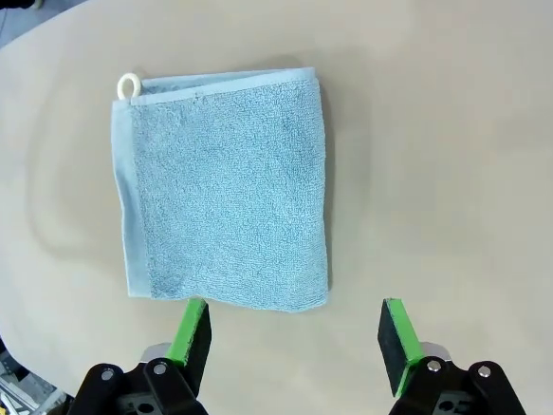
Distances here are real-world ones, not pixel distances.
Euclidean pixel x=270, y=179–pixel x=532, y=111	20.1 cm
real distance pixel x=95, y=9 to pixel x=405, y=290	38.6 cm
pixel x=433, y=359 z-depth	9.0 cm
camera-to-pixel x=270, y=179 distance	25.4 cm
pixel x=423, y=25 distance to camera	19.8 cm
greater camera distance (pixel x=532, y=111, pixel x=95, y=9)	pixel x=95, y=9
